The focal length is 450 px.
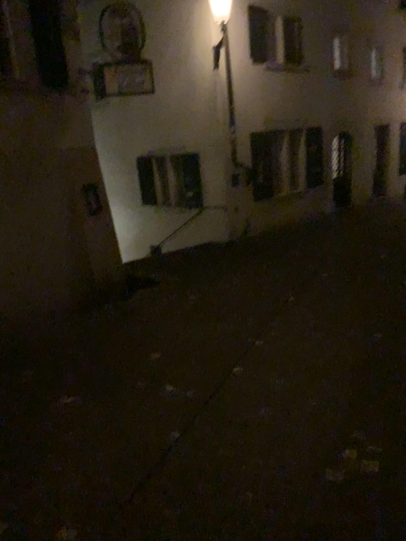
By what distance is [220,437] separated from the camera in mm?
2855

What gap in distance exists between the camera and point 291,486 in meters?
2.32

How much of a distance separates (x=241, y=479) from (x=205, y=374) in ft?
5.01

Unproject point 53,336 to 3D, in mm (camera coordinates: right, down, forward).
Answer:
(-1613, 773, 4875)

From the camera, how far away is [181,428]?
2998 mm

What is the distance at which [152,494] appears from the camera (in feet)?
7.70

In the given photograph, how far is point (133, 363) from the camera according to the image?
4.14 meters

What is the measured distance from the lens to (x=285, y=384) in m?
3.58

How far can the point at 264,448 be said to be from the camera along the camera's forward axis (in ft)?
8.82

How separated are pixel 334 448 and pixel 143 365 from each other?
6.44 ft

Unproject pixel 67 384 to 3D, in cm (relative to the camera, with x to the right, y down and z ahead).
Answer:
(-111, 99, 371)

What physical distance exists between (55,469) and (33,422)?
632 millimetres

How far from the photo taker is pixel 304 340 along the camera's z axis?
4582 millimetres

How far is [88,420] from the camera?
123 inches

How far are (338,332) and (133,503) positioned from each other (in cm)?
304

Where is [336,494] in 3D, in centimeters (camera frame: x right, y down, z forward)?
(67, 114, 224)

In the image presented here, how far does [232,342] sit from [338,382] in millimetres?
1377
